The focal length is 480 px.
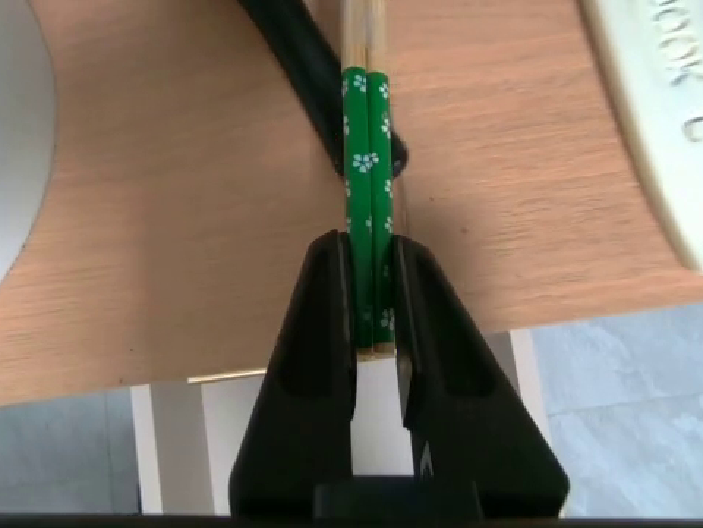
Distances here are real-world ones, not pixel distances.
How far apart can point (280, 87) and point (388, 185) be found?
0.234 ft

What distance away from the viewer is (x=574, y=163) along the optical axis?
0.176 metres

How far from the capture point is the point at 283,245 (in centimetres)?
17.3

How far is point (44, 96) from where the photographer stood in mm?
164

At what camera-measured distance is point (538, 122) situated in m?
0.179

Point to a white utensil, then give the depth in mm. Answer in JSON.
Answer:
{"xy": [680, 118], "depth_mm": 163}

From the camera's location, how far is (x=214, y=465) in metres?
0.539

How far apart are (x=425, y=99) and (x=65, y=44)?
0.137m

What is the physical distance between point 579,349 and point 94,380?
3.053ft

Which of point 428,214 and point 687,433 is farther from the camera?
point 687,433

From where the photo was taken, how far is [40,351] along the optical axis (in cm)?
17.0

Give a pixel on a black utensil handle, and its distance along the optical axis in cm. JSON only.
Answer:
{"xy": [306, 74], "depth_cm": 16.2}

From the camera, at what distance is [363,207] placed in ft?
0.437

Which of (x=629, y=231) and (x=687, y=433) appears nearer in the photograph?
(x=629, y=231)

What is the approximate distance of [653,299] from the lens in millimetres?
170

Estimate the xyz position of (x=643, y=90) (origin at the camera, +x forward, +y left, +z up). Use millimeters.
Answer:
(167, -100, 60)

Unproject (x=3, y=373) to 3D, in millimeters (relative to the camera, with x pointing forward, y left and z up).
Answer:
(171, 129, -40)

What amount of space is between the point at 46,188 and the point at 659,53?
0.734 ft
